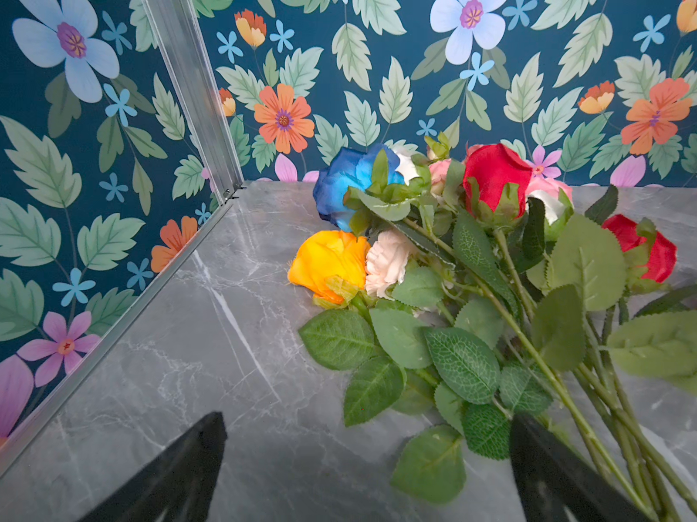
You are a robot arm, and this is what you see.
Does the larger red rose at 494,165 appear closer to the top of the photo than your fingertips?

Yes.

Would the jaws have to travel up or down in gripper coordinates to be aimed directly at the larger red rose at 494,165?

Up.

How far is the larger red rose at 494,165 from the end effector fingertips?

Around 0.195 m.

